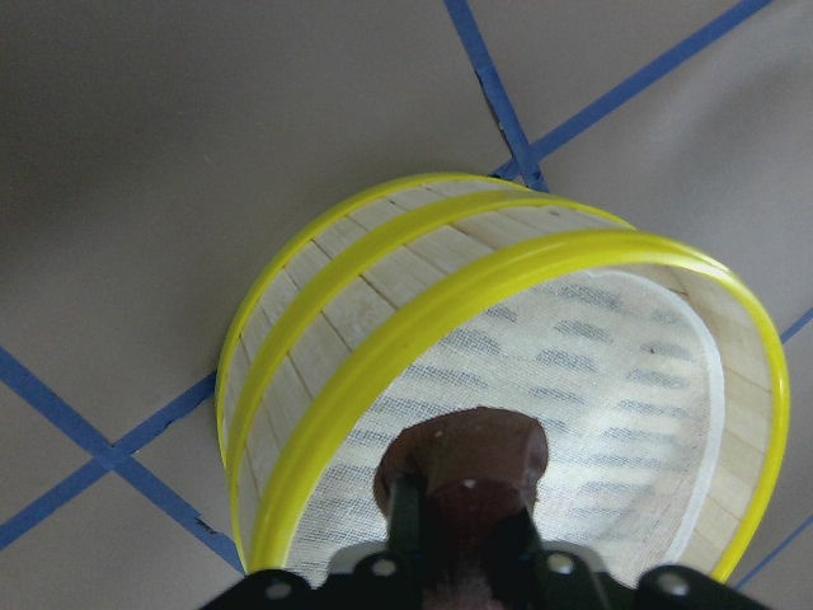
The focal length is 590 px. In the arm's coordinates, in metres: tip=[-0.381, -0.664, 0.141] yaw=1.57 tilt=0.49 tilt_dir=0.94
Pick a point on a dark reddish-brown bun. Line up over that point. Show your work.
Dark reddish-brown bun: at (468, 460)
Where the gripper would land: (382, 415)
Error right in the picture ≈ 0.000 m
Error up in the picture ≈ 0.023 m (measured parallel to the ground, though from here the point appears below the landing spot)
Picture right, in the arm's axes = (cos(yaw), sin(yaw)) = (cos(1.57), sin(1.57)) = (0.001, 1.000)
Picture up, in the arm's axes = (-sin(yaw), cos(yaw)) = (-1.000, 0.001)
Move = error right × picture right + error up × picture up = 0.000 × (0.001, 1.000) + 0.023 × (-1.000, 0.001) = (-0.023, 0.000) m
Goal = tip + move = (-0.381, -0.664) + (-0.023, 0.000) = (-0.404, -0.664) m
Length of the move = √((-0.023)² + 0.000²) = 0.023 m
Lined up before moving (within 0.02 m)? 0.023 ≥ 0.02, so no
